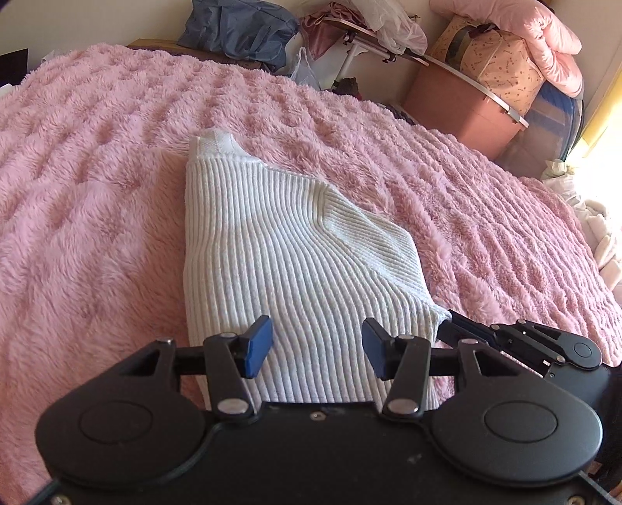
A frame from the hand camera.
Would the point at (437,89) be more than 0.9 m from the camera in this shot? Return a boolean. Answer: True
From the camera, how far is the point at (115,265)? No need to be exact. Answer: Around 0.18 m.
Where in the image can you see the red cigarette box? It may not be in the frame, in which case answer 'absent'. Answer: absent
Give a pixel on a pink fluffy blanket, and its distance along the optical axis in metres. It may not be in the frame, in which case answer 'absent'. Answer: (96,194), 0.21 m
